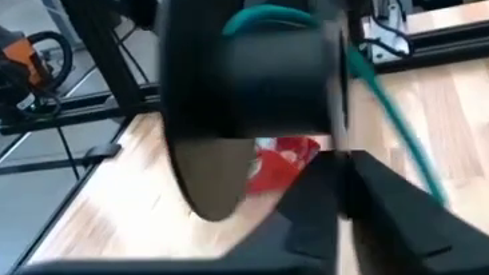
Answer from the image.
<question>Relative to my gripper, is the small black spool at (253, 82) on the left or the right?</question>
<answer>left</answer>
